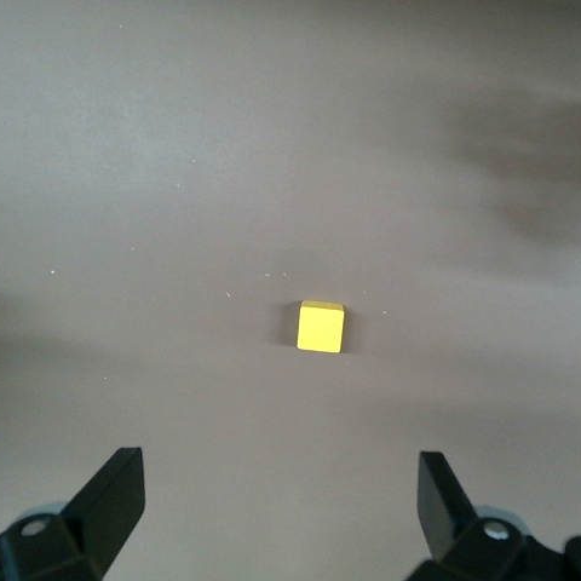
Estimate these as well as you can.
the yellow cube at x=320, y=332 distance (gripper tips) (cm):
37
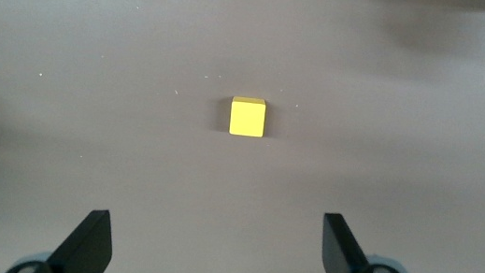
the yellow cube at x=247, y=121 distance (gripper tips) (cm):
37
